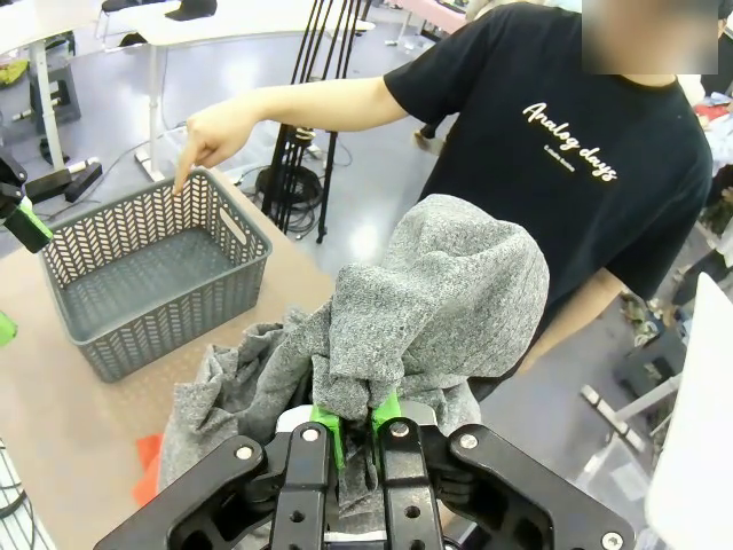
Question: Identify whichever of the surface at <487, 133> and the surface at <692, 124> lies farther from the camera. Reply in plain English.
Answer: Checking the surface at <487, 133> against the surface at <692, 124>, the farther from the camera turns out to be the surface at <487, 133>.

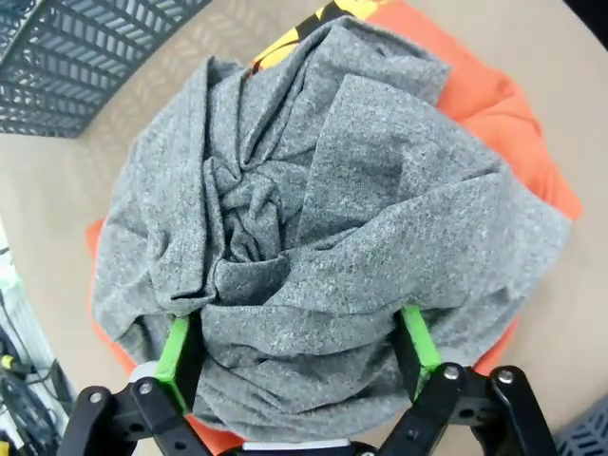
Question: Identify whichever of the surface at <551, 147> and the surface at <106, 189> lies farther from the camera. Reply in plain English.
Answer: Checking the surface at <551, 147> against the surface at <106, 189>, the farther from the camera turns out to be the surface at <106, 189>.

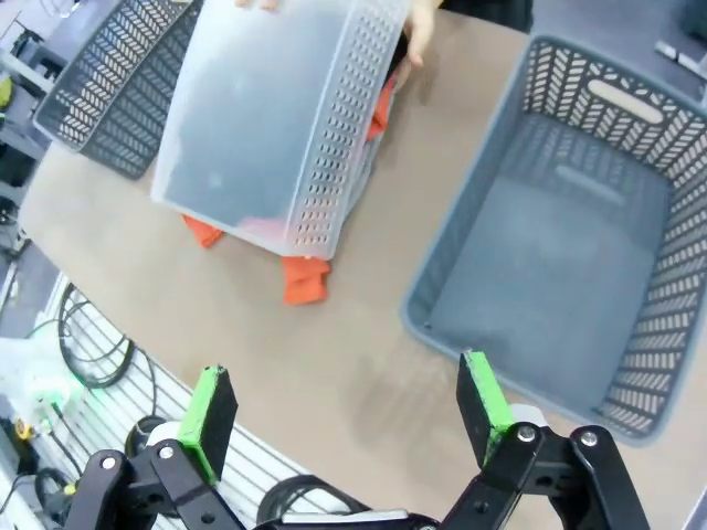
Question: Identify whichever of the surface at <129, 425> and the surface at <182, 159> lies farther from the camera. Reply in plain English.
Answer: Checking the surface at <129, 425> against the surface at <182, 159>, the farther from the camera turns out to be the surface at <129, 425>.

